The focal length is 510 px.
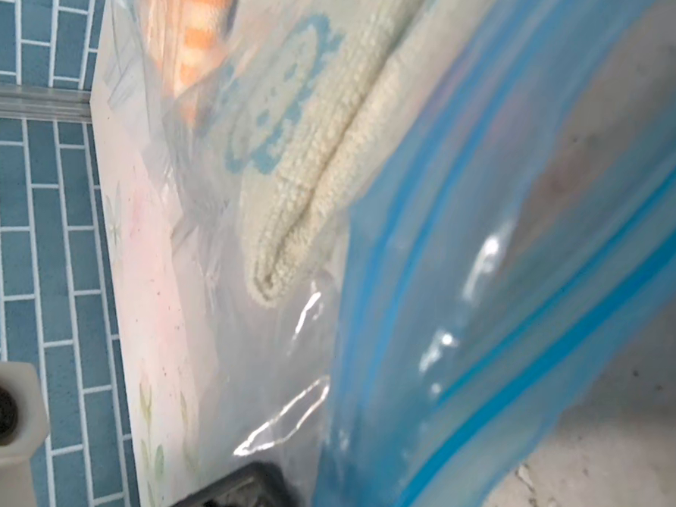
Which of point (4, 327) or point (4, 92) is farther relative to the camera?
point (4, 92)

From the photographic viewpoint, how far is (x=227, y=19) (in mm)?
254

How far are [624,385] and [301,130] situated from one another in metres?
0.12

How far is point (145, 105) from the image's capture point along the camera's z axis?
443 millimetres

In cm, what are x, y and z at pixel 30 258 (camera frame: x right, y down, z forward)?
(-41.2, 0.7, 65.1)

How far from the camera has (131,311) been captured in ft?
1.80

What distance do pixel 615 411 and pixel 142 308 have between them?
45.5 cm

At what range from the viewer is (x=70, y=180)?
71.4 centimetres

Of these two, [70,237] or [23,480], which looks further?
[70,237]

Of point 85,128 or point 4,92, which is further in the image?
point 85,128

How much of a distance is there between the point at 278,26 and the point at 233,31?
0.05m

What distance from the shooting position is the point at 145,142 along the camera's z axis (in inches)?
17.73

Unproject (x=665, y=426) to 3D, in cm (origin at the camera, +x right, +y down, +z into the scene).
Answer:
(6.6, 3.3, 11.0)

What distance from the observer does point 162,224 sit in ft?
1.37

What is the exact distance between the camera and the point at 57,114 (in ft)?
2.42

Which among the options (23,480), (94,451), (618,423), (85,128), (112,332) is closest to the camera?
(618,423)

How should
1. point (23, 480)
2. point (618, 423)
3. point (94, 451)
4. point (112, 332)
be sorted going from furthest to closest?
1. point (112, 332)
2. point (94, 451)
3. point (23, 480)
4. point (618, 423)

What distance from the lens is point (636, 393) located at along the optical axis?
11.5 centimetres

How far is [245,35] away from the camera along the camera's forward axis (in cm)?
23.6

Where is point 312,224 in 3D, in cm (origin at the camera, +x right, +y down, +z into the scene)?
(-1.0, -1.0, 18.8)

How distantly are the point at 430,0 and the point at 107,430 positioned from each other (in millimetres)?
634

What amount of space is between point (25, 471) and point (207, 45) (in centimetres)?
21.7

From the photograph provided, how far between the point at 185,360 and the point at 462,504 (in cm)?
28.3
